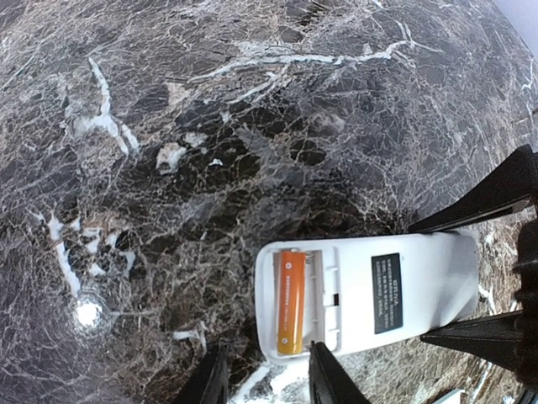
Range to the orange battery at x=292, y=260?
11.5 cm or so.
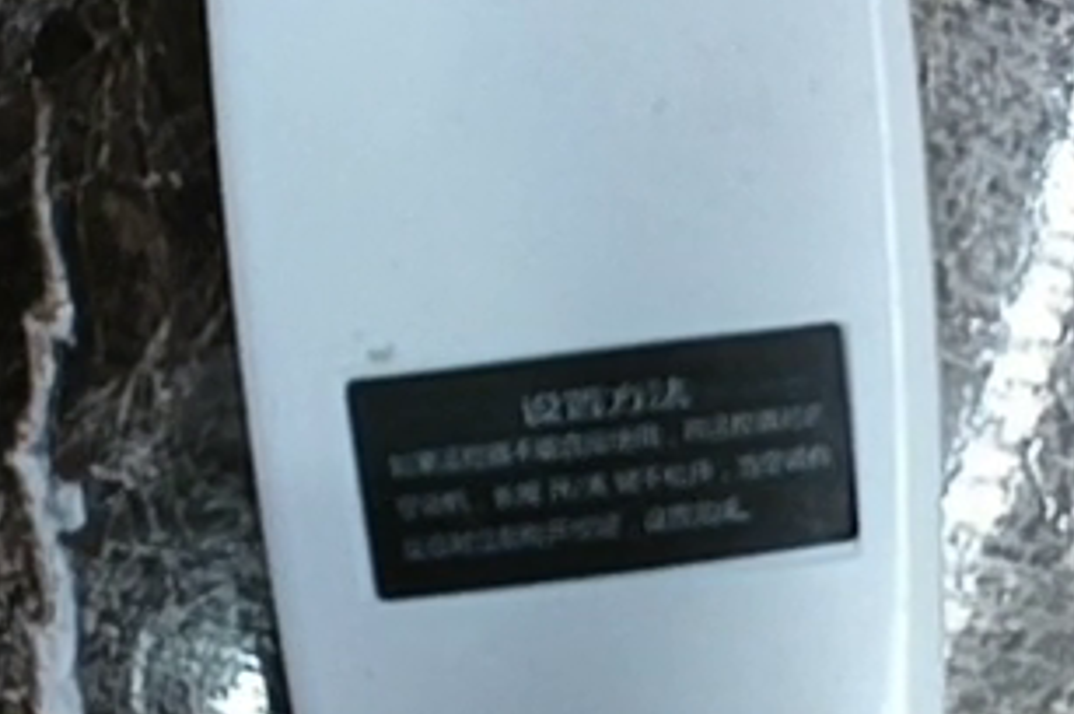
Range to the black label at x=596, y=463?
8.8 cm or so.
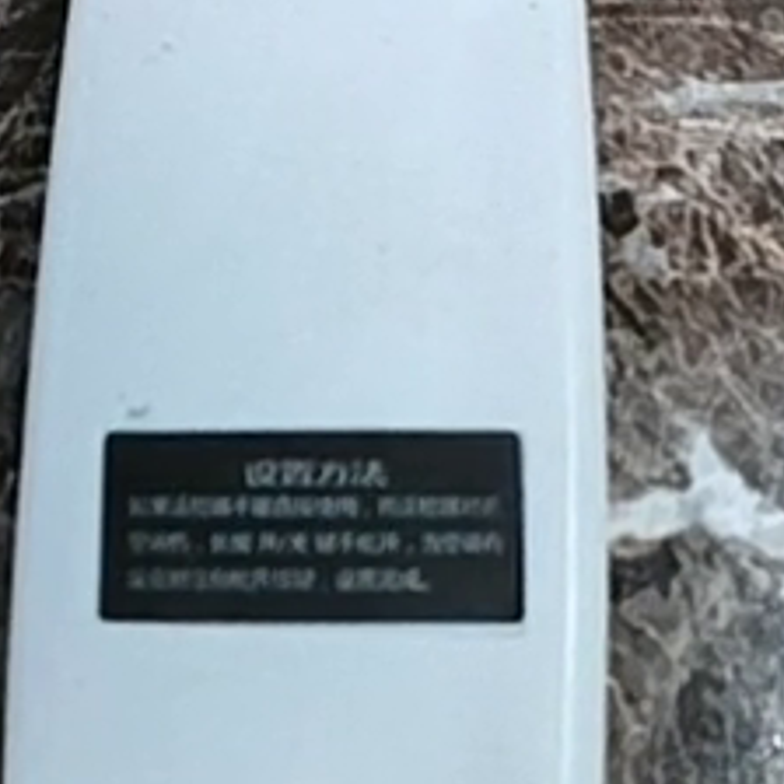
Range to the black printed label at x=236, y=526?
10.4 cm or so.
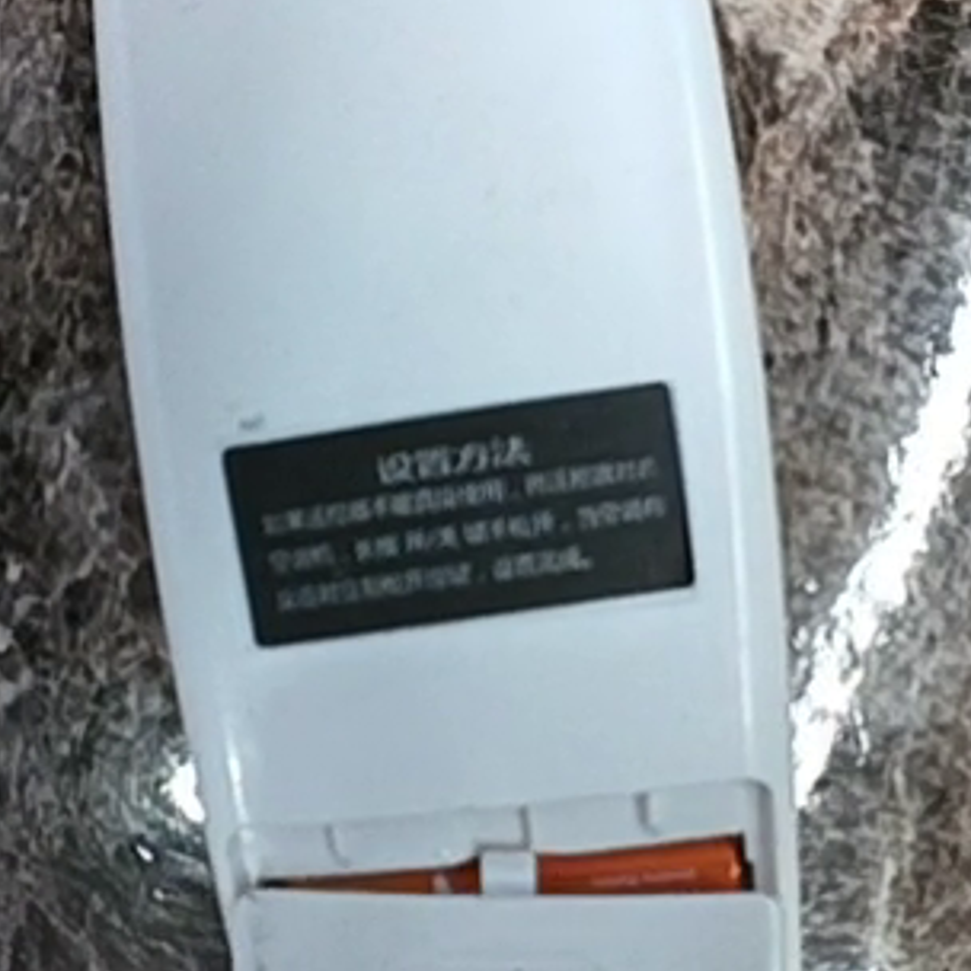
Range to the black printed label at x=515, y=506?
8.8 cm or so.
